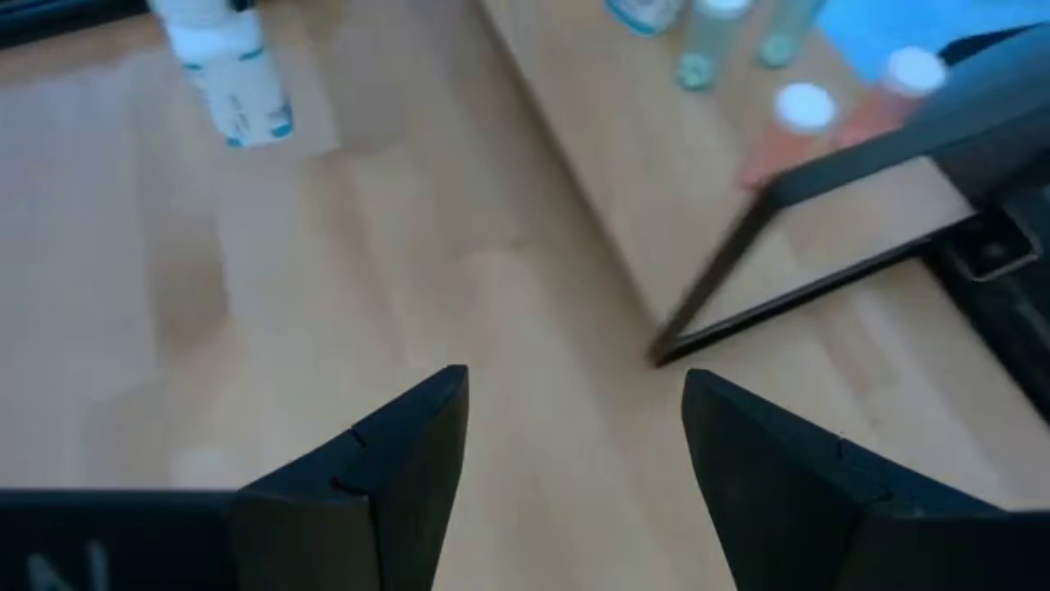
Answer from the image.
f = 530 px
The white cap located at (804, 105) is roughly 0.029m across.
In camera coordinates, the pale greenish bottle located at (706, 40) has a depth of 0.302m.
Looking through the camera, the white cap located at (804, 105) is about 0.253m away.
